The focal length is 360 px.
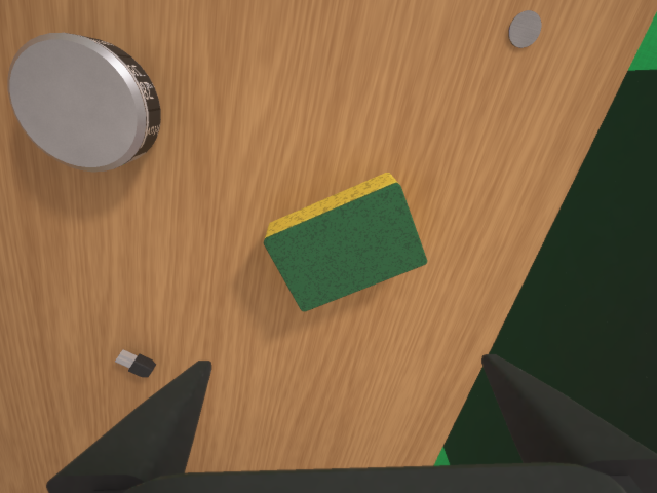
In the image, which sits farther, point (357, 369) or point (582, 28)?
point (357, 369)

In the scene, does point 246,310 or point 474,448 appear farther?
point 474,448

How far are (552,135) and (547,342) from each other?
0.591 metres

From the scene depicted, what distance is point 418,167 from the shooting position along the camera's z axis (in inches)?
11.57

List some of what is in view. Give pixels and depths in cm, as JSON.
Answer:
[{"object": "coin", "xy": [525, 29], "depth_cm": 25.4}, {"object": "plug", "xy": [137, 364], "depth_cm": 34.9}, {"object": "sponge", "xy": [345, 242], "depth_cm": 27.5}, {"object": "can", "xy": [83, 101], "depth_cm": 23.1}]

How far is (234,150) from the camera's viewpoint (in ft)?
0.924

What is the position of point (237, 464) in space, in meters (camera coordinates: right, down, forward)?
(-0.110, 0.263, 0.434)

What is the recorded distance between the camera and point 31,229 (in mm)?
301

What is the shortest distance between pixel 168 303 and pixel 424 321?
0.247 metres

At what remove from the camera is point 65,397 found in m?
0.379

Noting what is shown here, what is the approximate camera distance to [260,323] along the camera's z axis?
0.350 metres

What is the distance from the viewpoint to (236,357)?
1.203ft

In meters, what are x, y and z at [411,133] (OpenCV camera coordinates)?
(0.065, -0.089, 0.282)

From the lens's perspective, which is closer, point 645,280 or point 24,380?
point 24,380

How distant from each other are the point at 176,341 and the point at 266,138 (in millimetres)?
219

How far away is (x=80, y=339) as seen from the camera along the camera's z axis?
13.74 inches

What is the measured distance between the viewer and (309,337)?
0.360 meters

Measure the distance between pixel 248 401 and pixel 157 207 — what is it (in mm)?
228
